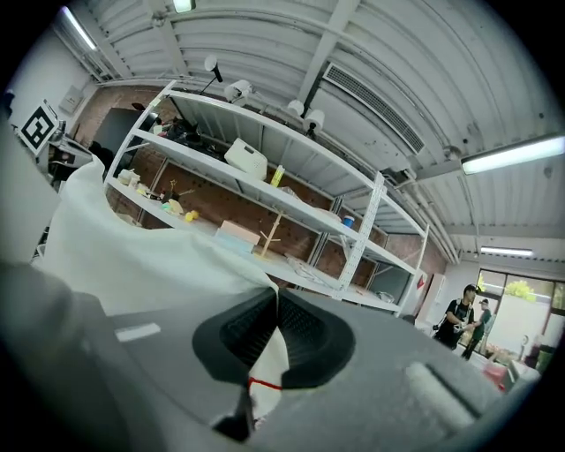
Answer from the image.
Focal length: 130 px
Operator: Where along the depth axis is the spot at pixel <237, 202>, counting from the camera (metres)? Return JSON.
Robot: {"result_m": 1.329}
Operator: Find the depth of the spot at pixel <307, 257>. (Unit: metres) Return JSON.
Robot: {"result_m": 1.460}
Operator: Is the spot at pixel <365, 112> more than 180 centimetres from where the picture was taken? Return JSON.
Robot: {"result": false}
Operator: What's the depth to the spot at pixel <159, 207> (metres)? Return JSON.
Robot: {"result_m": 0.652}
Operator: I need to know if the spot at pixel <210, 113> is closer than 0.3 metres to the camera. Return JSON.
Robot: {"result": false}
